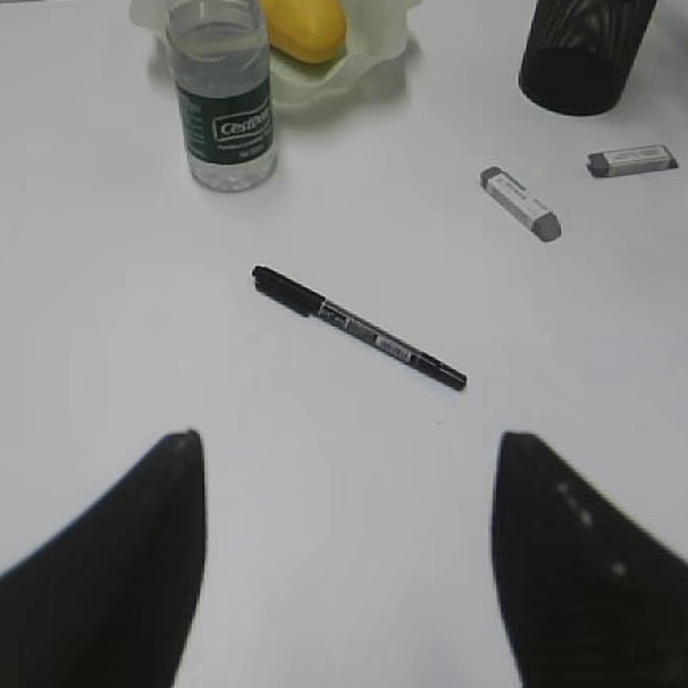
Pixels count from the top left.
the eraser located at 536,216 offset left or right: Right 12.6 centimeters
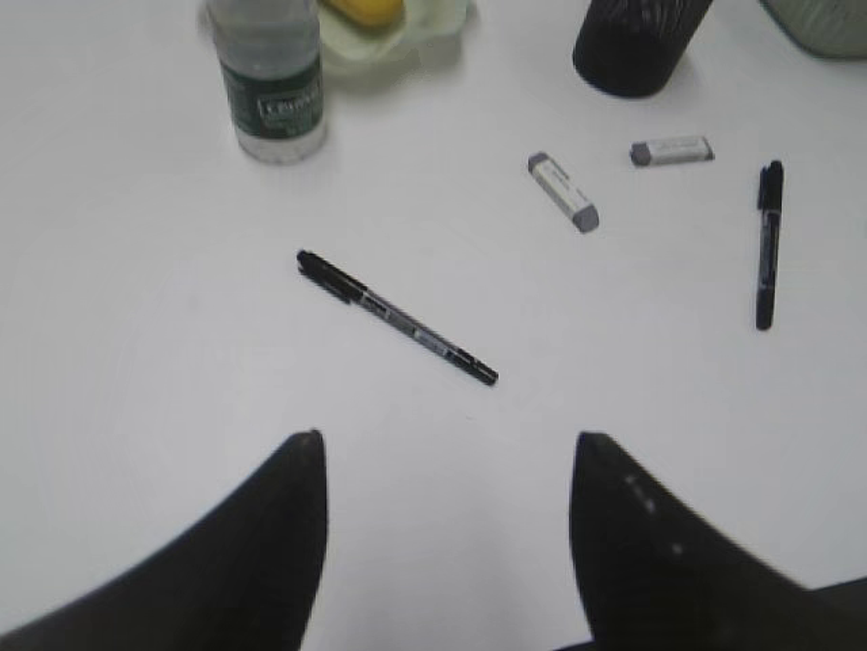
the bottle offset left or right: Left 9.3 centimeters
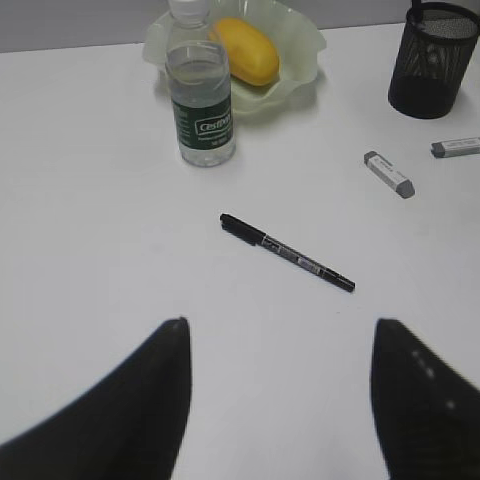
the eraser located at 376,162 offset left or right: Right 10.7 centimeters
